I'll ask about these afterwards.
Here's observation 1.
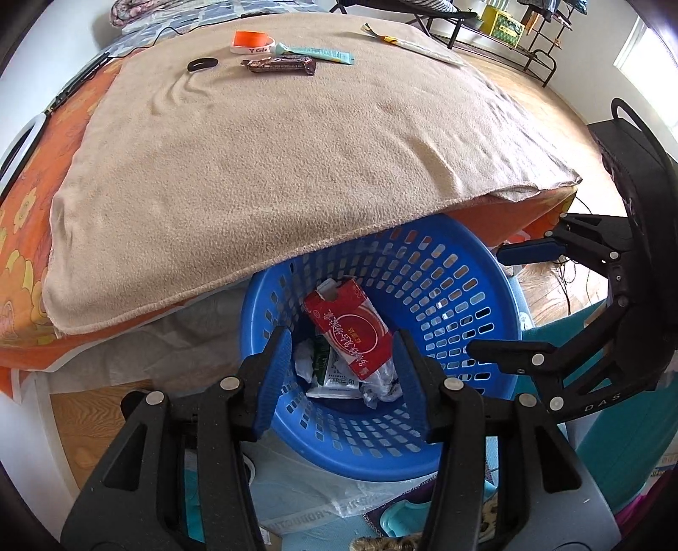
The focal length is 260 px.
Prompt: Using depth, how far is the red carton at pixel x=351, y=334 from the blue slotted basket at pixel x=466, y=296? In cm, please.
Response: A string stretched from the red carton at pixel x=351, y=334 to the blue slotted basket at pixel x=466, y=296 would measure 15.8 centimeters.

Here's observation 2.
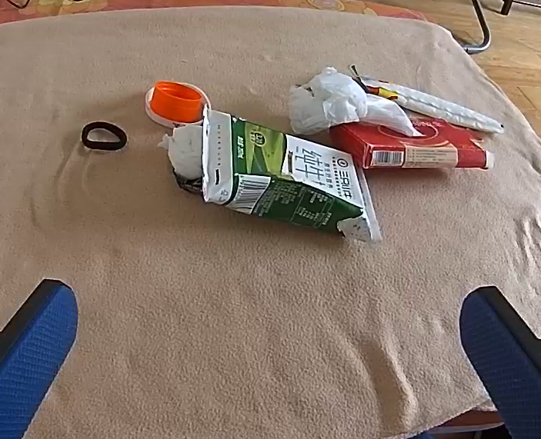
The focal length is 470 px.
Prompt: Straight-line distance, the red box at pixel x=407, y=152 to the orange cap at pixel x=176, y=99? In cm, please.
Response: The estimated distance from the orange cap at pixel x=176, y=99 to the red box at pixel x=407, y=152 is 20.2 centimeters.

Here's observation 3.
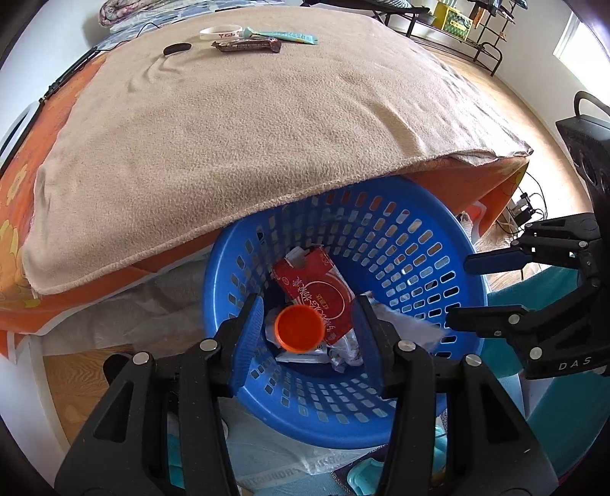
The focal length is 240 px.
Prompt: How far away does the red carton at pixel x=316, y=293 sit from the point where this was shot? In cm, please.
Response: The red carton at pixel x=316, y=293 sits 31.8 centimeters from the camera.

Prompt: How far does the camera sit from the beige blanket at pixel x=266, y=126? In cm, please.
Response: The z-distance from the camera to the beige blanket at pixel x=266, y=126 is 14.7 centimeters.

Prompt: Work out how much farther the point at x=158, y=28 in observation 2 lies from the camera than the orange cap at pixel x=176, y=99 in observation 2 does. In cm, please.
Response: Relative to the orange cap at pixel x=176, y=99 in observation 2, the point at x=158, y=28 in observation 2 is further back by 12.6 centimeters.

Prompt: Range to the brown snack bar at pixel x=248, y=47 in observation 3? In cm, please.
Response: The brown snack bar at pixel x=248, y=47 in observation 3 has a depth from the camera of 19.3 centimeters.

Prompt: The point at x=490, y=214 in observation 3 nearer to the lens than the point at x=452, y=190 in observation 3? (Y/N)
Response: N.

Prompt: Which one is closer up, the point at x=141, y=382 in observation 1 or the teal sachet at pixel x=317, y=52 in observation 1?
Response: Checking the point at x=141, y=382 in observation 1 against the teal sachet at pixel x=317, y=52 in observation 1, the one with less depth is the teal sachet at pixel x=317, y=52 in observation 1.

